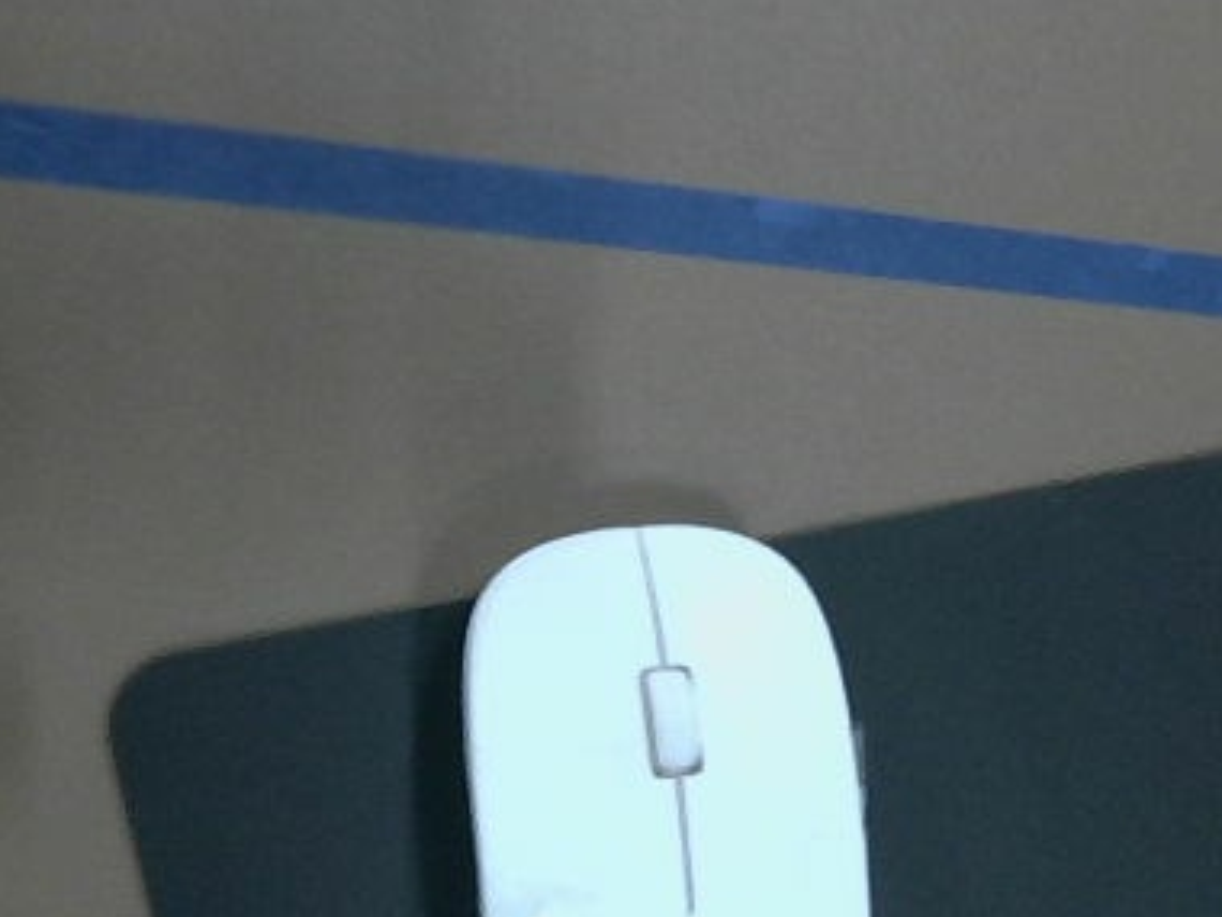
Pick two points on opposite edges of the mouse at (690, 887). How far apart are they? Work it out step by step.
Actual size ≈ 5.6 cm
Edges: (479, 907), (867, 871)
Size in the image = √((867 - 479)² + (907 - 871)²) = 390 px
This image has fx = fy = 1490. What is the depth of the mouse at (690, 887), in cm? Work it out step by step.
Depth = focal length · actual size / size in the image = 1490 · 5.6 / 390 = 21.4 cm
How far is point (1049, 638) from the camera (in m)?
0.245
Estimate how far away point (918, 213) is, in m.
0.230
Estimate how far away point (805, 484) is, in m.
0.230
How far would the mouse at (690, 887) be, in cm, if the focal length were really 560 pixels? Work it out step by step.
Depth = focal length · actual size / size in the image = 560 · 5.6 / 390 = 8.0 cm
